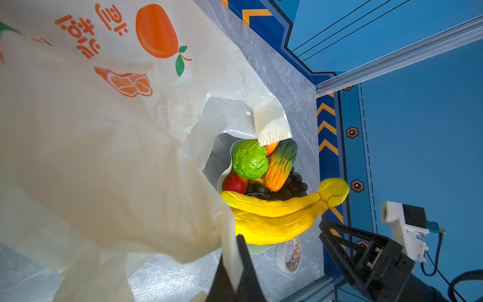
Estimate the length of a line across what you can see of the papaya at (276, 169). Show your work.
Real size ≈ 12.1 cm
Endpoints: (268, 188), (291, 138)
Apparent size = √((291 − 268)² + (188 − 138)²) = 55 px
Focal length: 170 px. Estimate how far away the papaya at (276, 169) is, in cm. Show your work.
Depth = focal length × real size / apparent size = 170 × 12.1 / 55 = 37.4 cm
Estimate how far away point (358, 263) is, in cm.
22.0
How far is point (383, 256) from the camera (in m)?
0.206
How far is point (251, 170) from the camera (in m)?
0.304
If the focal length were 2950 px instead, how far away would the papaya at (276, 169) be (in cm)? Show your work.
Depth = focal length × real size / apparent size = 2950 × 12.1 / 55 = 649.0 cm
